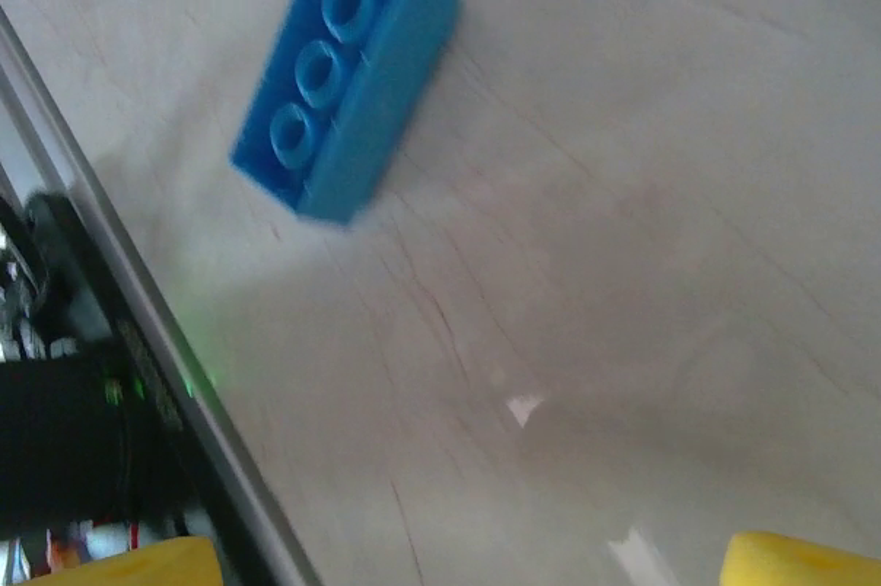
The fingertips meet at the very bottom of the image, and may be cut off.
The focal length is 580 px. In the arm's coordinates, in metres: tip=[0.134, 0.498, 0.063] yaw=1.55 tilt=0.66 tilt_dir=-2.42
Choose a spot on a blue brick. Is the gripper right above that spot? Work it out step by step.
Blue brick: pixel (352, 61)
Spot straight below the gripper: (560, 499)
Gap right in the picture ≈ -0.042 m
Gap up in the picture ≈ 0.104 m
Picture right, in the arm's axes = (cos(yaw), sin(yaw)) = (cos(1.55), sin(1.55)) = (0.021, 1.000)
Picture up, in the arm's axes = (-sin(yaw), cos(yaw)) = (-1.000, 0.021)
Move = gap right × picture right + gap up × picture up = -0.042 × (0.021, 1.000) + 0.104 × (-1.000, 0.021) = (-0.105, -0.040) m
New position = tip + move = (0.134, 0.498) + (-0.105, -0.040) = (0.029, 0.458) m
Length of the move = √((-0.105)² + (-0.040)²) = 0.112 m
Lined up (within 0.02 m)? 0.112 ≥ 0.02, so no
